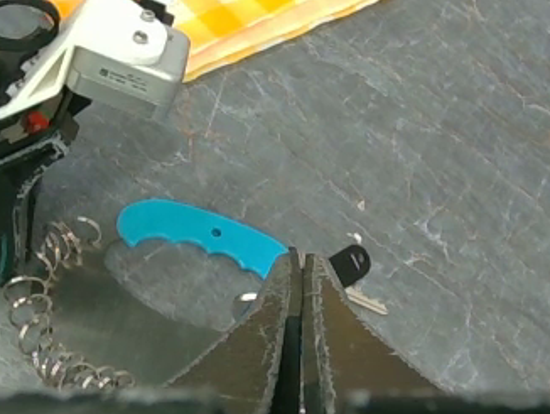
Of the spot at pixel (505, 51) and the spot at pixel (83, 203), which has the smaller depth?
(A) the spot at pixel (505, 51) (B) the spot at pixel (83, 203)
B
Estimate the extra distance from the camera to the spot at pixel (338, 93) compared with the spot at pixel (44, 81).
(A) 16.9 inches (B) 31.0 inches (C) 56.7 inches (D) 9.2 inches
D
Say the depth of the spot at pixel (49, 198).
(A) 10.6 inches (B) 15.7 inches
B
